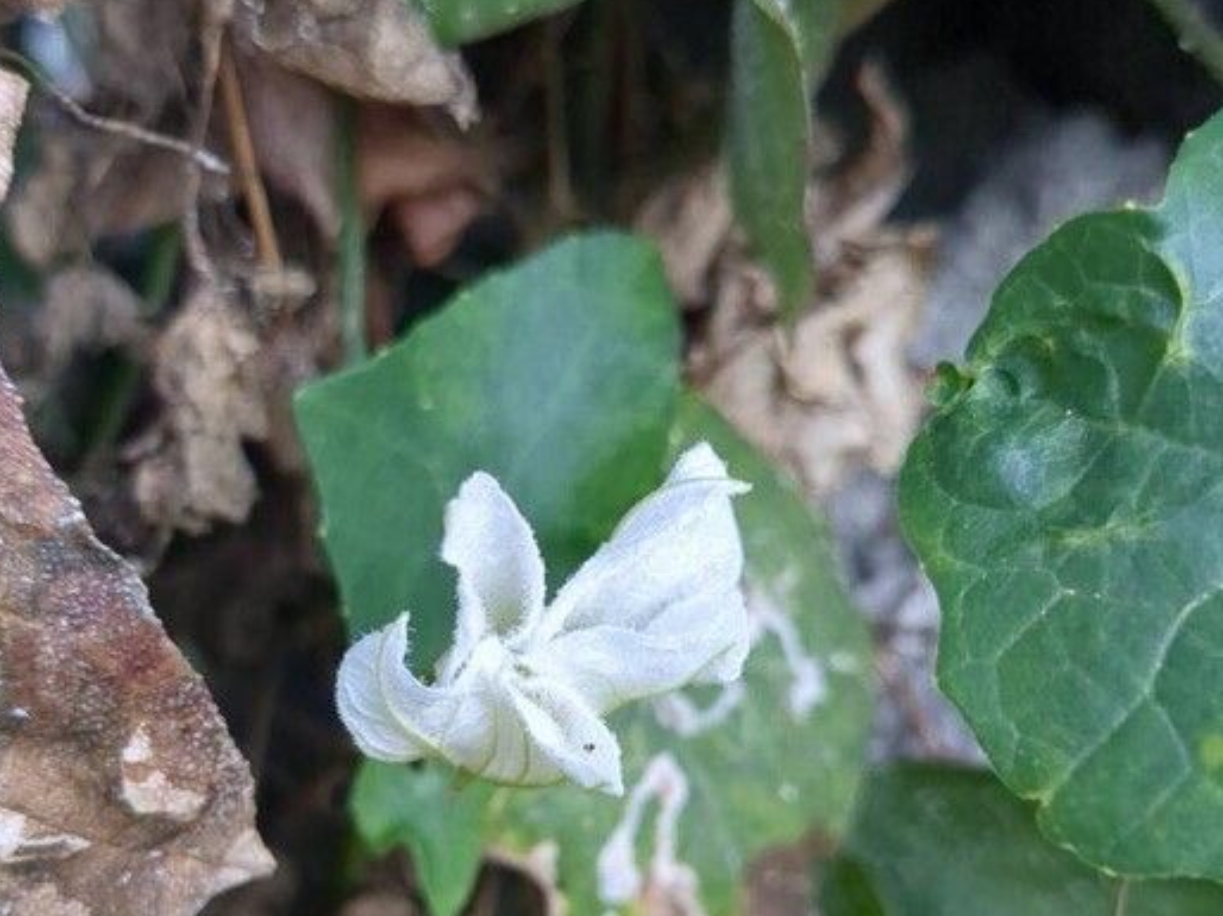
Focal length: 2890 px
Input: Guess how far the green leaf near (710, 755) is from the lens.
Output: 29.6 centimeters
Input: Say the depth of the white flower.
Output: 23.8 centimeters
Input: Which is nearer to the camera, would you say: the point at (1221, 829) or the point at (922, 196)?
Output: The point at (1221, 829)
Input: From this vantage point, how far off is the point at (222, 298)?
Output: 29.1 centimeters
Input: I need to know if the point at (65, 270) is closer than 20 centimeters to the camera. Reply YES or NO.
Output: NO
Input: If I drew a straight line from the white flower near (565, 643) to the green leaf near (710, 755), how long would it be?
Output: 6.2 centimeters
